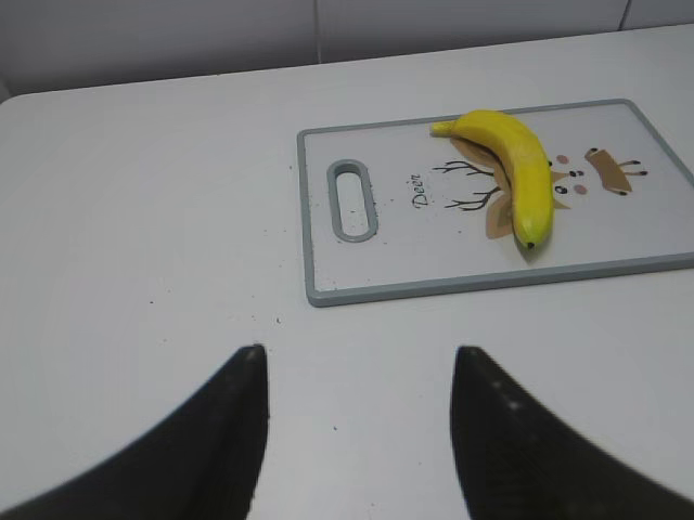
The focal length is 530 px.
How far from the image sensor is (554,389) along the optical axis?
367 mm

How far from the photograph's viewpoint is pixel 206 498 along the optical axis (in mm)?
75

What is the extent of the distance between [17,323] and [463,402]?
0.42m

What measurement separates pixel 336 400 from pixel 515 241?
0.663ft

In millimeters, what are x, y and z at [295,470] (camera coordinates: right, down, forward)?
(-34, 143, 338)

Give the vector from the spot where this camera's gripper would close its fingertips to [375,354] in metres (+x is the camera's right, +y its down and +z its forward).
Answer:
(0.017, 0.048, 0.270)

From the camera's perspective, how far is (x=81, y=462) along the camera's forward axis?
1.137 ft

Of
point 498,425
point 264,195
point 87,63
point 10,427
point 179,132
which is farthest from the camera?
point 87,63

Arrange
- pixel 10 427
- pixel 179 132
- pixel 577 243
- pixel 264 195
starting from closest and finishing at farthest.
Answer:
pixel 10 427 < pixel 577 243 < pixel 264 195 < pixel 179 132

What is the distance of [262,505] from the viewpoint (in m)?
0.33

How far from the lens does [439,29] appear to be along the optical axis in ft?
2.17

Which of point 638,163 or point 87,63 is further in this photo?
point 87,63

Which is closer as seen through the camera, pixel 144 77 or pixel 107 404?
pixel 107 404

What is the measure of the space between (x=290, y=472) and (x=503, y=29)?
577 millimetres

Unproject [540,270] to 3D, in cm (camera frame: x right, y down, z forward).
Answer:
(15.3, 2.0, 42.8)

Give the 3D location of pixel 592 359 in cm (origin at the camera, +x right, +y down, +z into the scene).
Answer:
(17.3, 8.1, 38.2)

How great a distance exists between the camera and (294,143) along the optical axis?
0.56 m

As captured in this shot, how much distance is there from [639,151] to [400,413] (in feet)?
1.17

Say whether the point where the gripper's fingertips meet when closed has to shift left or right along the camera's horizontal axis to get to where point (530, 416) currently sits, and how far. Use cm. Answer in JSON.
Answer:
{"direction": "right", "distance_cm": 2.8}

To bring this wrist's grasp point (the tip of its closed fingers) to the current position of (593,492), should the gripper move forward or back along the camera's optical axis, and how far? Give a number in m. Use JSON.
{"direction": "back", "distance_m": 0.053}

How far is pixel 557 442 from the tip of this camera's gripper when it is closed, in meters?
0.05

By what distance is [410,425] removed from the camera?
0.35 m

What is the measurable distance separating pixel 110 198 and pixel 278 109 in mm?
201

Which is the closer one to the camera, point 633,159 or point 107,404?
point 107,404

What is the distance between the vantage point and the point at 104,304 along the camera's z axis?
427 mm

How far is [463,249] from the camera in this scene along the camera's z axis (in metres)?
0.45

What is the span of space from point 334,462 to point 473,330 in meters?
0.14
